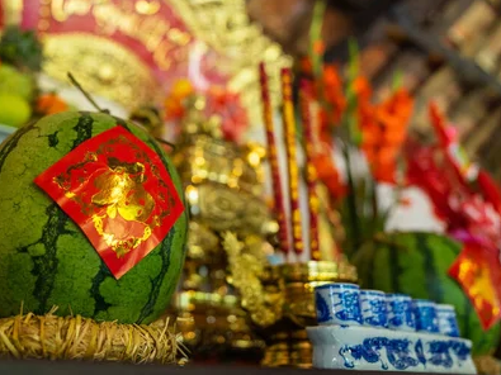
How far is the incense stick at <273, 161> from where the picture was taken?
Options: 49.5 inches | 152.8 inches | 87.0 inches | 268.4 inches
49.5 inches

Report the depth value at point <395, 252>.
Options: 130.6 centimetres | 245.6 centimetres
130.6 centimetres

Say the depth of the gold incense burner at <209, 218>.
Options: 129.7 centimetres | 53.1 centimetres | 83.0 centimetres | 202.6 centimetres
129.7 centimetres

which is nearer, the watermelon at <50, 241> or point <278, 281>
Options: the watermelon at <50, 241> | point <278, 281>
the watermelon at <50, 241>

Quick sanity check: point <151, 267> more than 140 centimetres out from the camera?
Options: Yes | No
No

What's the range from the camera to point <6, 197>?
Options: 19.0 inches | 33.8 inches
33.8 inches

